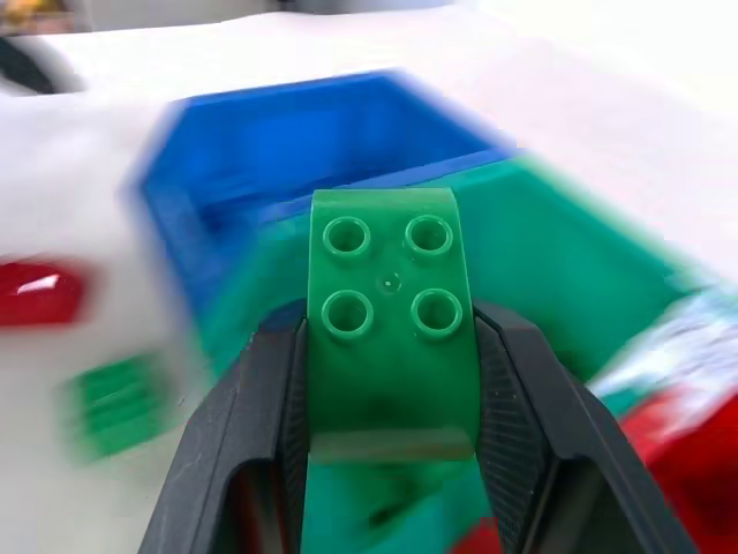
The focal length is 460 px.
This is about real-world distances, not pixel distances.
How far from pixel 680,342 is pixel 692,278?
approximately 42 mm
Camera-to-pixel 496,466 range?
approximately 71 mm
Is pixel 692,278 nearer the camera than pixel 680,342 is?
no
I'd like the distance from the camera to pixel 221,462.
approximately 58 mm
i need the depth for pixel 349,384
approximately 79 mm
